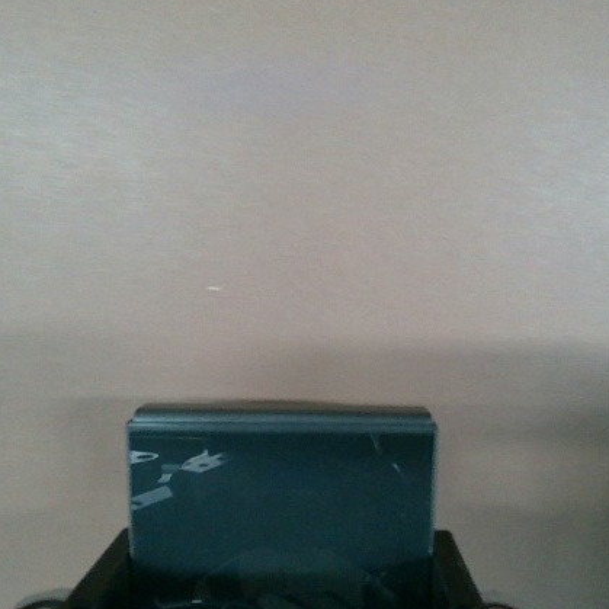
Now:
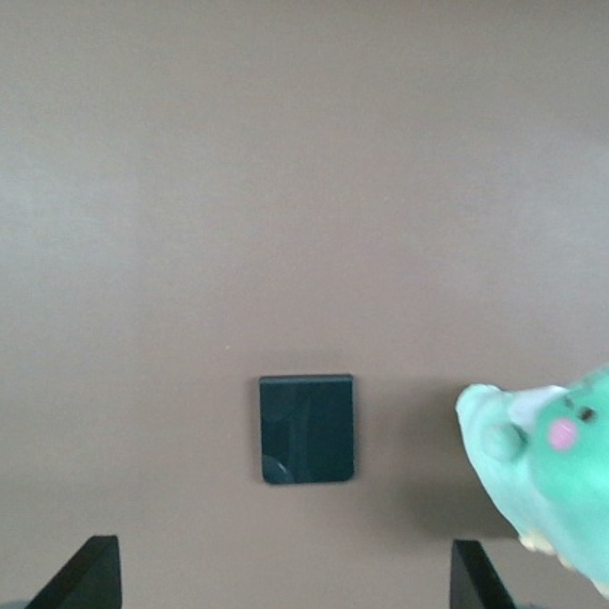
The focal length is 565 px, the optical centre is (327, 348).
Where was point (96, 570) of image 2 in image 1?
on the gripper
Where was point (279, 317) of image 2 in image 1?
[355, 223]
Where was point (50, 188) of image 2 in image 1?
out of view
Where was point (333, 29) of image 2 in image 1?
out of view
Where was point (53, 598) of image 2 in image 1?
on the gripper
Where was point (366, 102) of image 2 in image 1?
out of view
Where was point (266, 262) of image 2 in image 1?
[326, 75]
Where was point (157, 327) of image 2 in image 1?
[41, 239]
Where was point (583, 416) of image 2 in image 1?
out of view
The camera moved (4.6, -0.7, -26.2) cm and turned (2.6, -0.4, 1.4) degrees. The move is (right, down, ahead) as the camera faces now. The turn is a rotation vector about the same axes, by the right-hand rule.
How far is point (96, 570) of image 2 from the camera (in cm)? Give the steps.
Match in image 1: it moves with the camera, so can't triangulate
Depth ≈ 13.5 cm
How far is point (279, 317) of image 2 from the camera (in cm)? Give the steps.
Match in image 1: (355, 223)
Lens distortion: small
Corrected for the turn = (355, 223) rotated by (-2.6, 0.4, -1.4) degrees = (356, 249)
Disparity in x = 356 - 279 = 77 px
Pixels from centre = 356 - 327 = 29 px
Depth = (focal length * move right - pixels from centre * move ahead) / disparity = (565 * 4.6 - 29 * (-26.2)) / 77 = (2599 - (-759.8)) / 77 = 3358.8 / 77 = 43.6 cm
